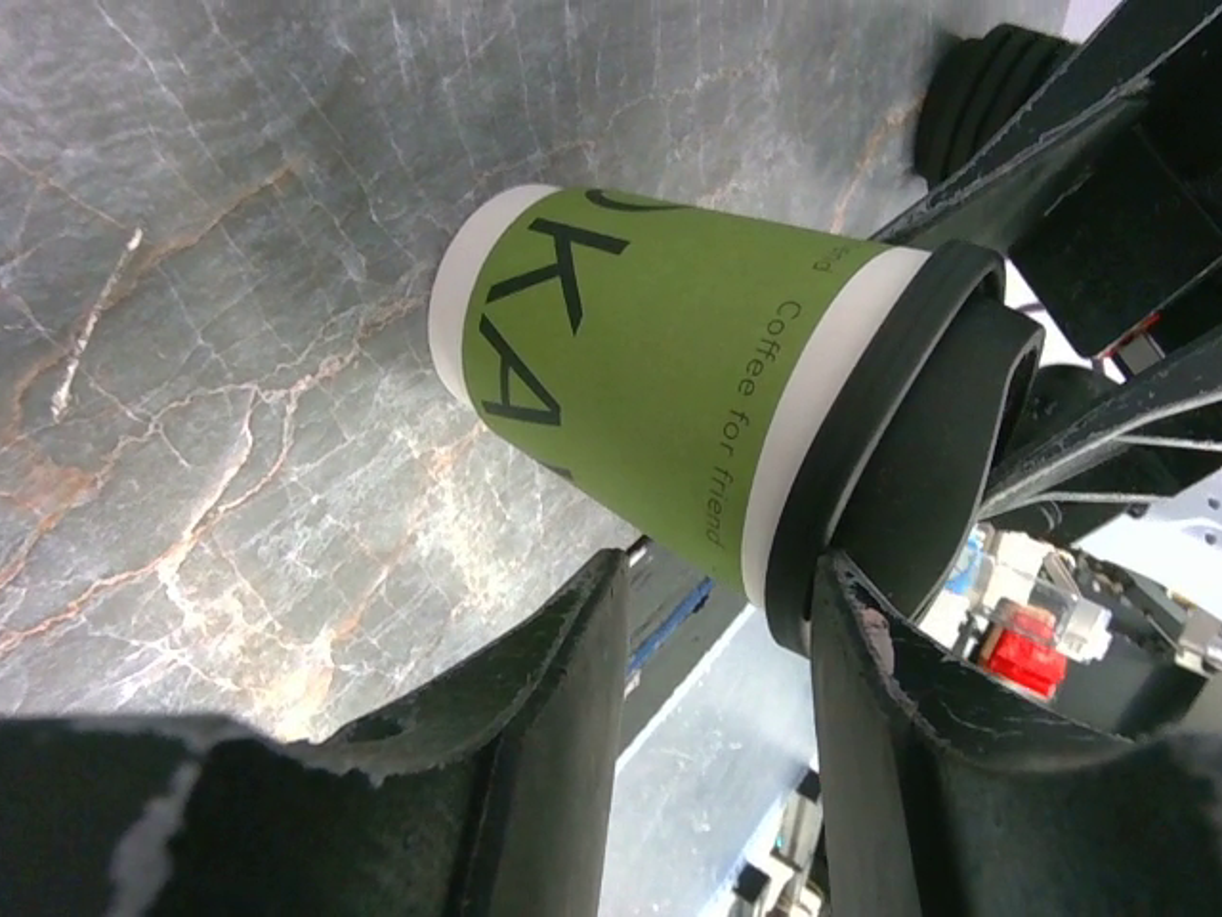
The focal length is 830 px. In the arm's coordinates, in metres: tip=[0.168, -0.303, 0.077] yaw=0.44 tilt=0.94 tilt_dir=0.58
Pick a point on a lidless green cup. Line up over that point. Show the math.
Lidless green cup: pixel (650, 325)
Going straight down, the gripper lands at: (710, 564)
Gap right in the image ≈ 0.020 m (measured in the arm's xy plane; from this camera angle, the point appears left of the landing spot)
Gap up in the image ≈ 0.029 m
Image right, in the arm's axes = (cos(yaw), sin(yaw)) = (cos(0.44), sin(0.44)) = (0.905, 0.426)
Image up, in the arm's axes = (-sin(yaw), cos(yaw)) = (-0.426, 0.905)
Move = gap right × image right + gap up × image up = 0.020 × (0.905, 0.426) + 0.029 × (-0.426, 0.905) = (0.006, 0.035) m
Target = tip + move = (0.168, -0.303) + (0.006, 0.035) = (0.174, -0.268) m
Length of the move = √(0.006² + 0.035²) = 0.036 m
Already lined up (within 0.02 m)? 0.036 ≥ 0.02, so no
